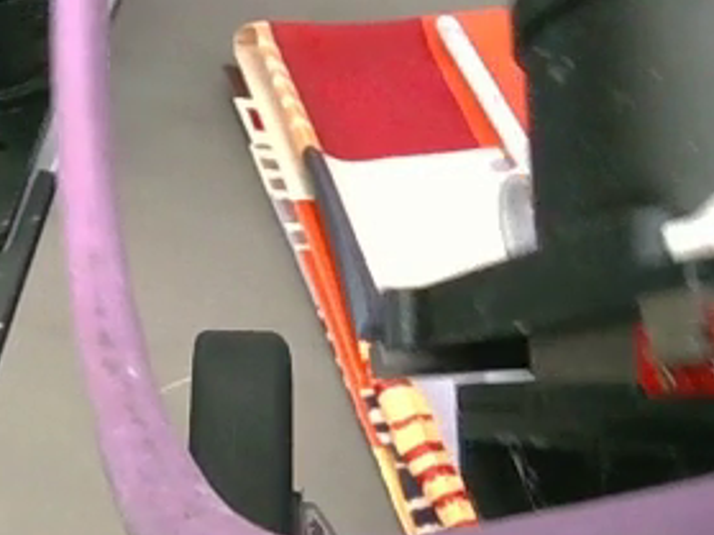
pixel (x=418, y=119) vs pixel (x=55, y=208) farther - pixel (x=418, y=119)
camera depth of the phone @ (x=236, y=474) - 11 centimeters
pixel (x=433, y=303) camera range - 16 centimeters
